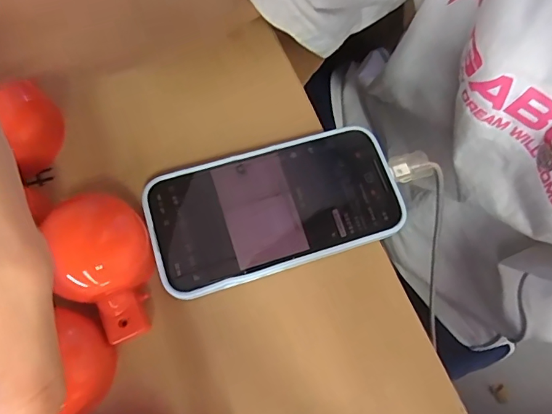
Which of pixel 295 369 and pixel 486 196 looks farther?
pixel 486 196

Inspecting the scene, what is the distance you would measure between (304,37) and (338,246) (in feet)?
0.481

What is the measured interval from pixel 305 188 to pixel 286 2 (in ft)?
0.364

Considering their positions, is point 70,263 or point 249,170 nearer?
point 70,263

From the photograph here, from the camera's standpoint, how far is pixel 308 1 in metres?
0.277

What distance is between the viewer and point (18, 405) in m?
0.100

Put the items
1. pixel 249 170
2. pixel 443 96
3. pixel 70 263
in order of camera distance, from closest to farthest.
pixel 70 263, pixel 249 170, pixel 443 96

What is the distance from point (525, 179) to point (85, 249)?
0.283 m

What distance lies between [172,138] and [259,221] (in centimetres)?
8.1

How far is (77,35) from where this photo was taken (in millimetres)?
161

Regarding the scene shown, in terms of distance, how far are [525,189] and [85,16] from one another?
0.287 m

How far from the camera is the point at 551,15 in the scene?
22.7 centimetres

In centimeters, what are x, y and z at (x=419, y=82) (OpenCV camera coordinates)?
(11.8, -10.2, 37.1)

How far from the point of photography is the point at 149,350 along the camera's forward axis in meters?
0.254

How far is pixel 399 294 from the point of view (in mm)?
283

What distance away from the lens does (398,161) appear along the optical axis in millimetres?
288

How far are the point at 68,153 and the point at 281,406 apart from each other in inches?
7.64

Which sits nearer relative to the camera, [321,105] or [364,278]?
[364,278]

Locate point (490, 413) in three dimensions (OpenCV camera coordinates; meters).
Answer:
(0.494, 0.477, 1.042)

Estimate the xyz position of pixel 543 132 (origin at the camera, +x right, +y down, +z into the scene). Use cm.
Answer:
(16.7, -4.7, 28.4)

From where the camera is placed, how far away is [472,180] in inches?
13.43

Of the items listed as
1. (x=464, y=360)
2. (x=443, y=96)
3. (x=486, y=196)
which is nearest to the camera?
(x=486, y=196)

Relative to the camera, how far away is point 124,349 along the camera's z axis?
25.2cm
